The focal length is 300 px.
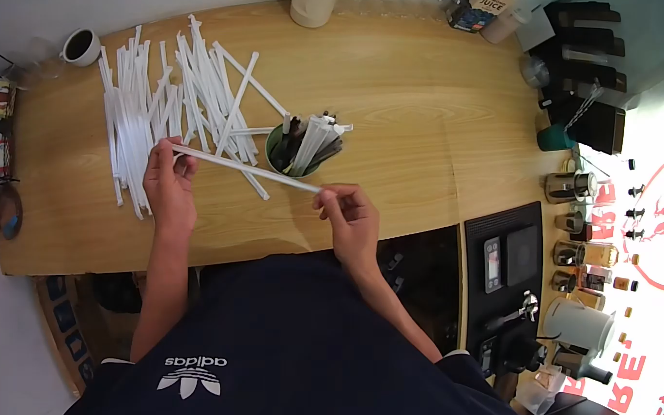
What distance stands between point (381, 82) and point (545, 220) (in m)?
0.598

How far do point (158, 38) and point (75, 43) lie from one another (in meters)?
0.200

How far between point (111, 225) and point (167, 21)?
1.514 ft

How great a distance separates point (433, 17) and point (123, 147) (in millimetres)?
786

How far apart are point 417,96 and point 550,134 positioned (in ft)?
1.513

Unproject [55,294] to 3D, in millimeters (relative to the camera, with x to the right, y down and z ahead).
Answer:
(-792, 275, 558)

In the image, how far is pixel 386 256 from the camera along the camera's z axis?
1403 mm

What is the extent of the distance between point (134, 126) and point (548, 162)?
3.422 feet

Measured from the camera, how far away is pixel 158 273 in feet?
1.111

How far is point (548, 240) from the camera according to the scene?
69.5cm

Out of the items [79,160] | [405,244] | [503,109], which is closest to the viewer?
[79,160]

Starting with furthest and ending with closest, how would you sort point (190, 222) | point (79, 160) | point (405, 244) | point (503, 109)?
point (405, 244) > point (503, 109) > point (79, 160) > point (190, 222)

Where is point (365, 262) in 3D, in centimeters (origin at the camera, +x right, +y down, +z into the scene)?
(4.8, 7.6, 40.9)

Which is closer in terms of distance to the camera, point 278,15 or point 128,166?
point 128,166

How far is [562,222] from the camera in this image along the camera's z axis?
0.710 m

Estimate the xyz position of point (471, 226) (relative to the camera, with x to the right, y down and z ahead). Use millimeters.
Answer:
(320, 44, 623)

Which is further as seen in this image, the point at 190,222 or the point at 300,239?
the point at 300,239

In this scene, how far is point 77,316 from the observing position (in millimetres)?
646

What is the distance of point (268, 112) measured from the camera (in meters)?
0.532

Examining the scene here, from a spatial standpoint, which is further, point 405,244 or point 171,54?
point 405,244

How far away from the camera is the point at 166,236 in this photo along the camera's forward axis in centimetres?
34.4

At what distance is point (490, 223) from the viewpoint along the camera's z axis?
2.054ft

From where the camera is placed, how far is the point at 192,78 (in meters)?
0.494
